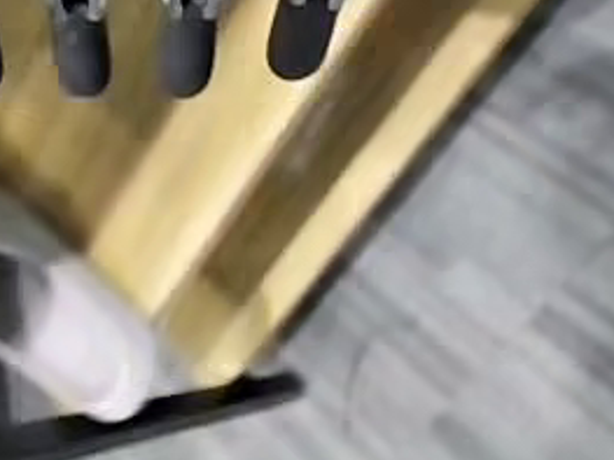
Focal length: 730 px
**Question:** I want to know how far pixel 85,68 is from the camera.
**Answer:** Looks like 17.5 centimetres.

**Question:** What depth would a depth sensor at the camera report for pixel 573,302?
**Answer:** That's 65.4 centimetres.

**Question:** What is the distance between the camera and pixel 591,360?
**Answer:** Roughly 64.6 centimetres.

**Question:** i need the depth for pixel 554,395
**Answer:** That's 65.5 centimetres.

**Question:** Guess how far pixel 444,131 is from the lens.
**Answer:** Pixel 444,131 sits about 69.7 centimetres away.

